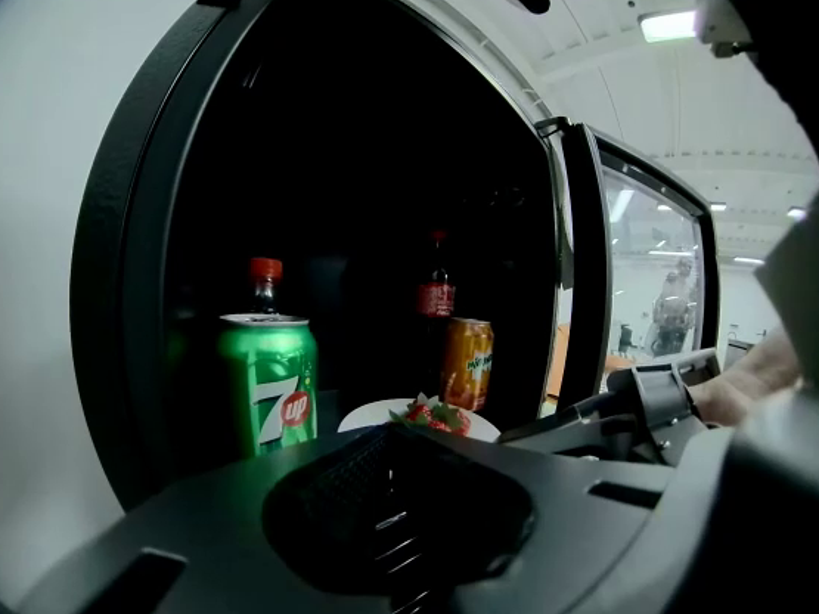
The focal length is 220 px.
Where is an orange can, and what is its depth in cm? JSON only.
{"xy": [467, 356], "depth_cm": 24.2}
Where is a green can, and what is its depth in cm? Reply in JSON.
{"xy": [267, 352], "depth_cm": 10.0}
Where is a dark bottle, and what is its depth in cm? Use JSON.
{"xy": [264, 270], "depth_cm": 16.7}
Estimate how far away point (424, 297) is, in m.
0.30
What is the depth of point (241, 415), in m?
0.09
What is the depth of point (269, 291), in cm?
17.2
